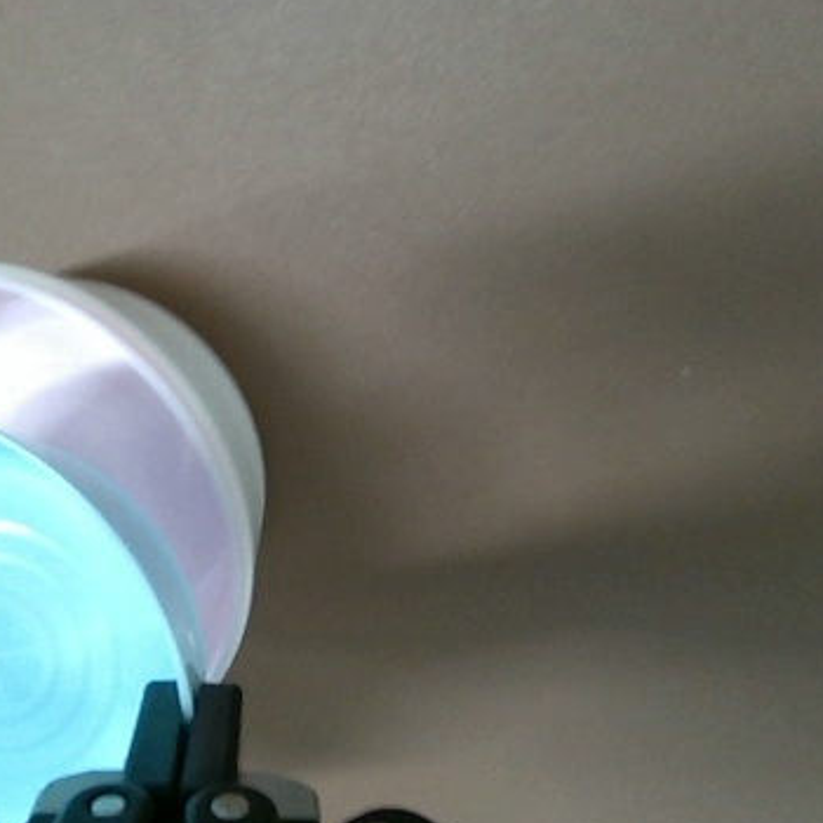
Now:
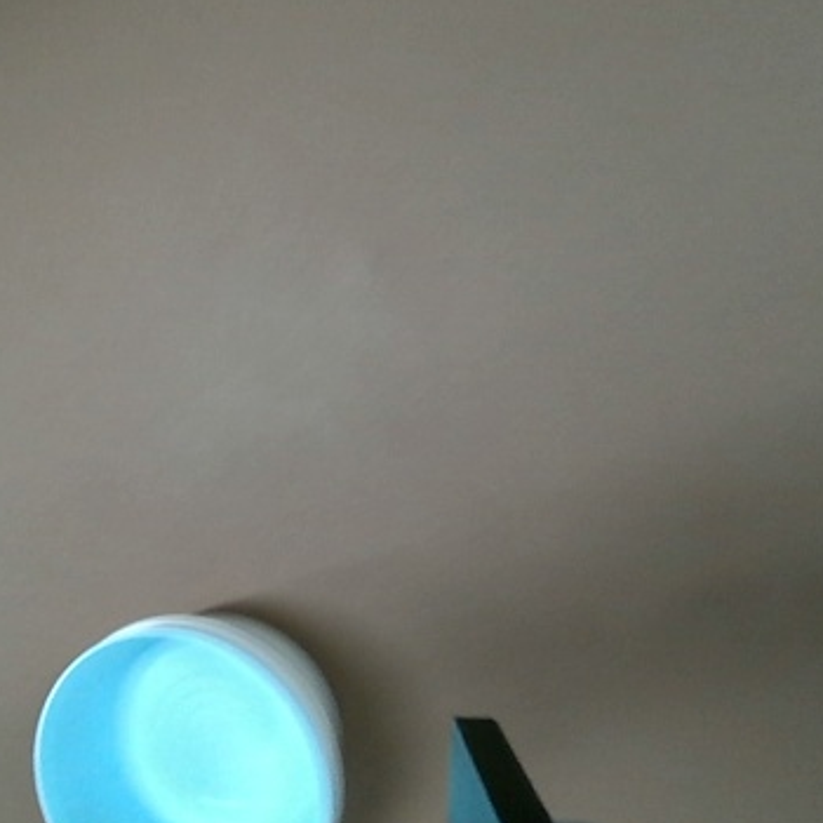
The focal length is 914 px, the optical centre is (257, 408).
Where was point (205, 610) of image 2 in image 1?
[59, 270]
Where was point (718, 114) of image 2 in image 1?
out of view
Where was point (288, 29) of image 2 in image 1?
out of view
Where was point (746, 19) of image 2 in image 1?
out of view
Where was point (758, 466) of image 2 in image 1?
out of view
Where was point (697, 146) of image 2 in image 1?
out of view
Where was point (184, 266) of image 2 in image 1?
out of view
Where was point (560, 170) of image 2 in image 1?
out of view
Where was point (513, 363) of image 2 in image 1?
out of view
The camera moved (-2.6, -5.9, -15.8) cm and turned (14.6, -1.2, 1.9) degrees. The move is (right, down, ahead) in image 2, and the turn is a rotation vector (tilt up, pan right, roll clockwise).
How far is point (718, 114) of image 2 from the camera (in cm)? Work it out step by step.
Match in image 1: out of view, so can't triangulate
Estimated depth ~ 32.3 cm
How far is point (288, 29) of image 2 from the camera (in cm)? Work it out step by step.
Match in image 1: out of view, so can't triangulate
Estimated depth ~ 37.2 cm
